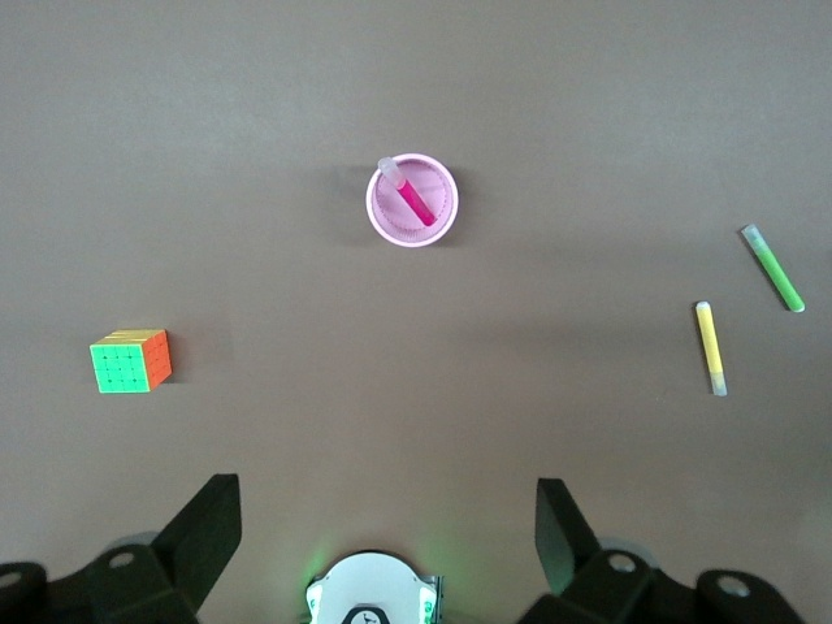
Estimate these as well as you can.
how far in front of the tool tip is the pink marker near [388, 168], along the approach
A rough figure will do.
About 0.33 meters.
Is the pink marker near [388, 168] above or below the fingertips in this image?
Above.
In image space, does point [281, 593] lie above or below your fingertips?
Below.
